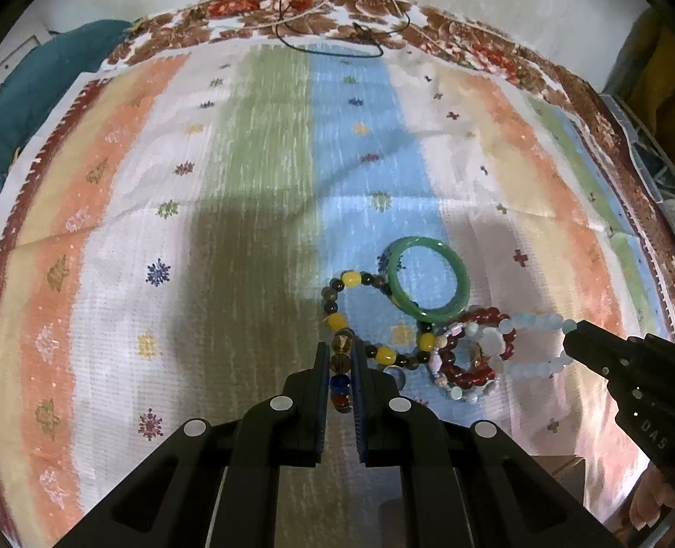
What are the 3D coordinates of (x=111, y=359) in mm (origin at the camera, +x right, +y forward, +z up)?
(-171, 151, -62)

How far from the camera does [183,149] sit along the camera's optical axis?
24.3 centimetres

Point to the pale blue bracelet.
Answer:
[538, 343]

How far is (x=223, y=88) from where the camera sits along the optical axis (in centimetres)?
29.4

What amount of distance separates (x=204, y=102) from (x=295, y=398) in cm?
36.4

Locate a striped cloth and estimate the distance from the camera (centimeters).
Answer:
(262,176), 24.0 centimeters

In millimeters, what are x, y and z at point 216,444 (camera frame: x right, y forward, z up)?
(-33, 60, -46)

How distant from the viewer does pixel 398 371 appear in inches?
7.29

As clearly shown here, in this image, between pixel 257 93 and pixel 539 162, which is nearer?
pixel 257 93

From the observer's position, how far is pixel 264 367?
17.3 centimetres

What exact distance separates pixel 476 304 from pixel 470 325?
0.03 metres

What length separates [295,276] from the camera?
0.20 metres

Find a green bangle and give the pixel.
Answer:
[430, 280]

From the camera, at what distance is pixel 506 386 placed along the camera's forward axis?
0.19 meters

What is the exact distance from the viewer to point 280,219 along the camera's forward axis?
223 millimetres

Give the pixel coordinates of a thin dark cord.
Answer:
(331, 55)

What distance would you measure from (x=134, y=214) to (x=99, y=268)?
0.193 feet

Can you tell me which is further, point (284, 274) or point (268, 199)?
point (268, 199)

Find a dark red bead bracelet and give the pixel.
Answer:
(464,375)

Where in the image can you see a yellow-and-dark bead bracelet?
[335,320]

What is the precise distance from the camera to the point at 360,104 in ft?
1.01

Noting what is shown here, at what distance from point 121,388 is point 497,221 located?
1.215 feet

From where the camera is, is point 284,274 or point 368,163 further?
point 368,163
